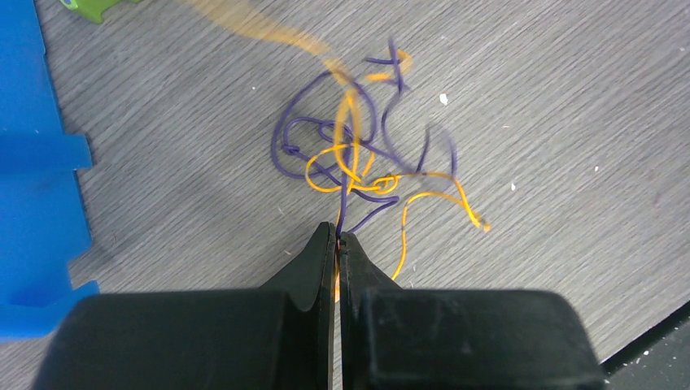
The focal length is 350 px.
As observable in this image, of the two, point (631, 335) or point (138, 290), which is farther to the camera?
point (631, 335)

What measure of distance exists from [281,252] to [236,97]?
0.269 ft

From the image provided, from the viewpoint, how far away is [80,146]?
0.526 feet

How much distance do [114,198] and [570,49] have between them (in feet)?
0.811

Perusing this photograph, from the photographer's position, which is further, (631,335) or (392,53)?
(631,335)

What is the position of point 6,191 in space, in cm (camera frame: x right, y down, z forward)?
(-12.2, -0.2, 12.6)

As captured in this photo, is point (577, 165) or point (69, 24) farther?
point (577, 165)

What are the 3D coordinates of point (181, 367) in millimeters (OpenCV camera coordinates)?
(-14, 15, 30)

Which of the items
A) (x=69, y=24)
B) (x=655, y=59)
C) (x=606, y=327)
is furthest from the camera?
(x=606, y=327)

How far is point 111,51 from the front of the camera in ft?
0.540

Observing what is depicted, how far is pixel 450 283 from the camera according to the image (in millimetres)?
197

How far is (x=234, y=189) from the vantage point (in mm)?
179

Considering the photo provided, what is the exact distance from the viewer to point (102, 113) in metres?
0.168

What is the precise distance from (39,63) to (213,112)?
7.5 cm

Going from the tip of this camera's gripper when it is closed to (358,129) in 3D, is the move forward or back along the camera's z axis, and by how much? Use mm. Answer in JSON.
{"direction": "forward", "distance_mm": 30}

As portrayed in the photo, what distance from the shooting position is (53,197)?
15.0cm

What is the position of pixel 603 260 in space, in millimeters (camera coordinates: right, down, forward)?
(151, 38, 203)

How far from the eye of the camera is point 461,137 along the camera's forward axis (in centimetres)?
18.5

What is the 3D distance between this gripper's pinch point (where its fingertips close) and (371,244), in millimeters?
44

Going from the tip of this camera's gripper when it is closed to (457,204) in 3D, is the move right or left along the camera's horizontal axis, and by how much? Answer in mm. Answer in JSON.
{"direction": "right", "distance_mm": 64}

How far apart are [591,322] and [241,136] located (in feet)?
0.749

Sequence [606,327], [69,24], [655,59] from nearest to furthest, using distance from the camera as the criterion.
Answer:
[69,24] → [655,59] → [606,327]

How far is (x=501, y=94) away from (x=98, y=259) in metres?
0.225

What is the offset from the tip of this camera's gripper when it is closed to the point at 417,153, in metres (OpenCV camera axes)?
(0.041, -0.041, 0.035)

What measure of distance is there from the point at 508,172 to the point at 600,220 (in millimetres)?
64

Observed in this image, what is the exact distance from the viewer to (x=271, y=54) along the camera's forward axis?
0.171 meters

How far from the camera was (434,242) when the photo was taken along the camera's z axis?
19.2 cm
